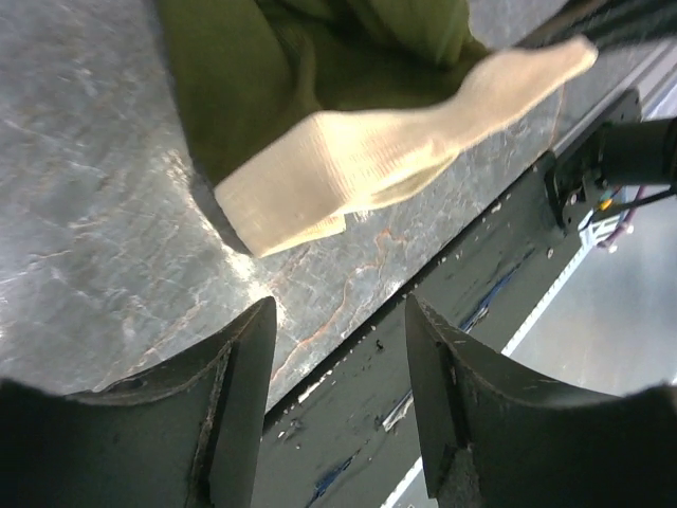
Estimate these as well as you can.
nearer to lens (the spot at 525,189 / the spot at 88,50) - the spot at 88,50
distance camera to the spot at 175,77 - 18cm
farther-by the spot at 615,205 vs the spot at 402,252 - 16cm
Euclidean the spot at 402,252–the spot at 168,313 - 15cm
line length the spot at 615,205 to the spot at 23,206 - 50cm
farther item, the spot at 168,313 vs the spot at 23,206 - the spot at 168,313
